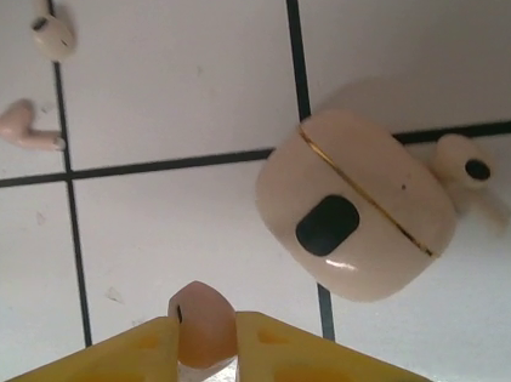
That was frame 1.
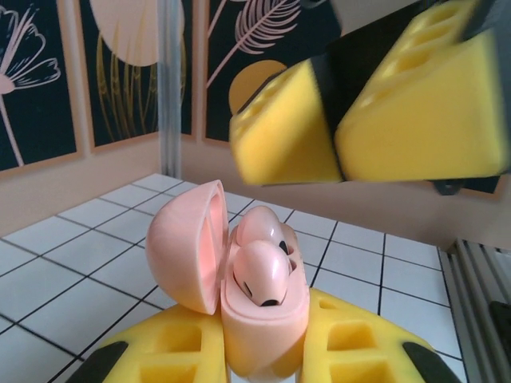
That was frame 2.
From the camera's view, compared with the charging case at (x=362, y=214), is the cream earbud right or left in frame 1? Left
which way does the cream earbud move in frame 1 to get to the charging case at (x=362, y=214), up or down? Down
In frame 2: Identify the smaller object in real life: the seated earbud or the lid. The seated earbud
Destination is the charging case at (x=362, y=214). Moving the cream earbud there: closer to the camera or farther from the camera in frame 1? Closer
